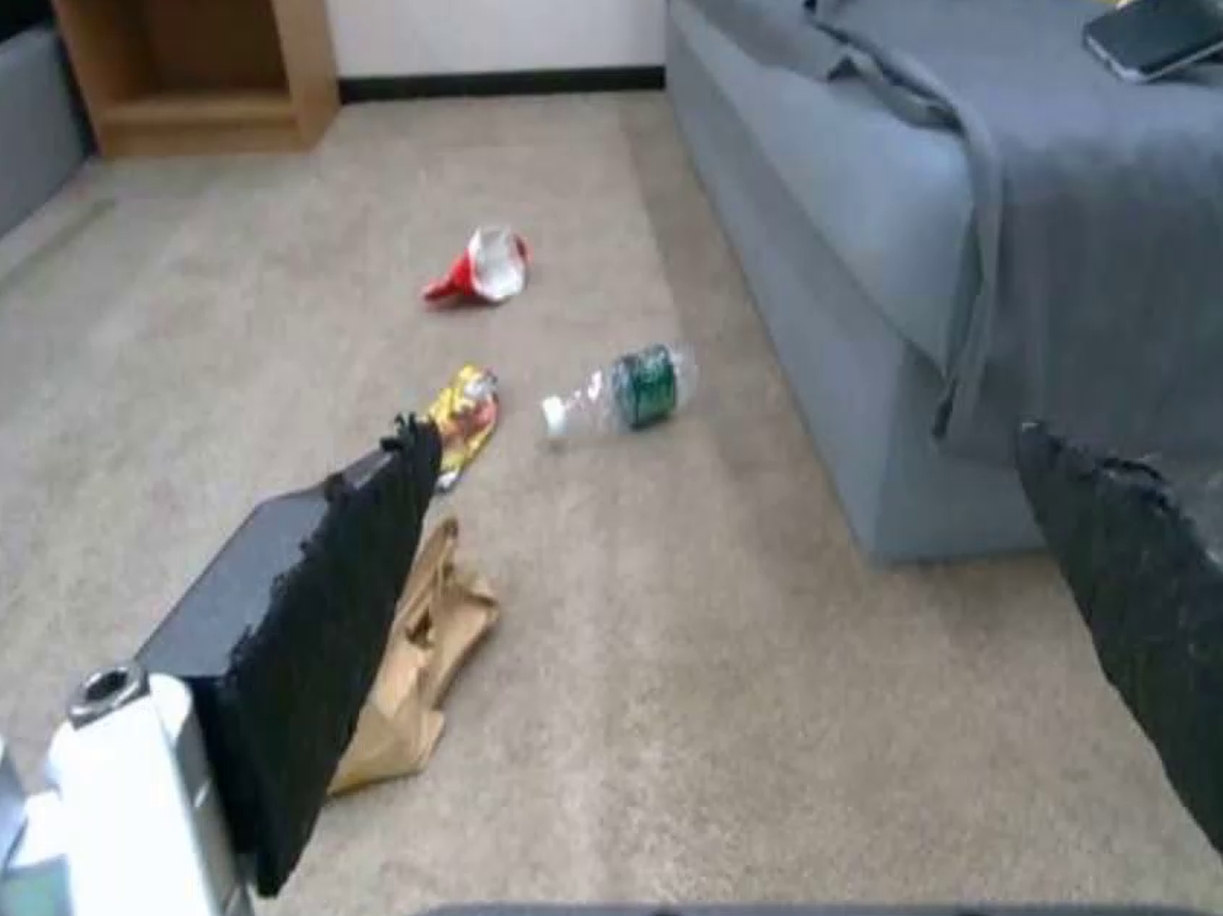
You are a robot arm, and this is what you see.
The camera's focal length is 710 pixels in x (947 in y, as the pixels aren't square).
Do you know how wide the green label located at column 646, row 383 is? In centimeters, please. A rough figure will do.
roughly 7 centimeters
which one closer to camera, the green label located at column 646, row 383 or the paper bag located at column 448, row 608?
the paper bag
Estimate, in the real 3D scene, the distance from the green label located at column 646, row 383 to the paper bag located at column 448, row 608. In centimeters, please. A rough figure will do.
roughly 30 centimeters
